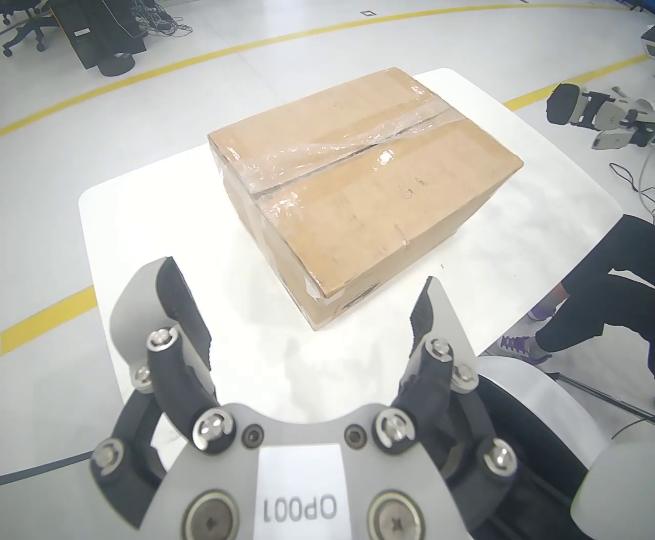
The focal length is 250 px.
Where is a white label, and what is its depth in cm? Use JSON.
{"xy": [301, 499], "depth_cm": 4.8}
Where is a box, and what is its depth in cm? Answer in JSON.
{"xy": [349, 180], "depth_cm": 25.3}
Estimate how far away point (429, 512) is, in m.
0.045
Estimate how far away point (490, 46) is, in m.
2.139
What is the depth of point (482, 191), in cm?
25.6
